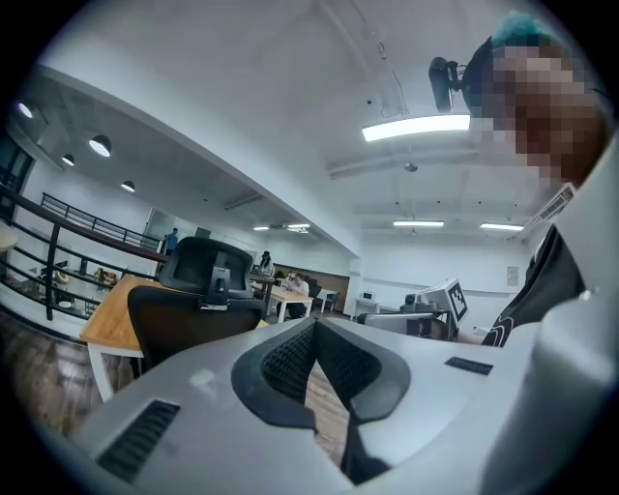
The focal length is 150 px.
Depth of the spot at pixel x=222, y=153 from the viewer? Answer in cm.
134.2 cm

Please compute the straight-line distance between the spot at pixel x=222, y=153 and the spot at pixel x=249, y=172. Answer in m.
0.392 m

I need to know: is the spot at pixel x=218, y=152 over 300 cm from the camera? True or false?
False

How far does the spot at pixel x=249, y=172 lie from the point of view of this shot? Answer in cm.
163.6 cm

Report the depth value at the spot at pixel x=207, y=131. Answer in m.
1.149 m

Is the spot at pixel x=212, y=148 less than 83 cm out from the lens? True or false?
False

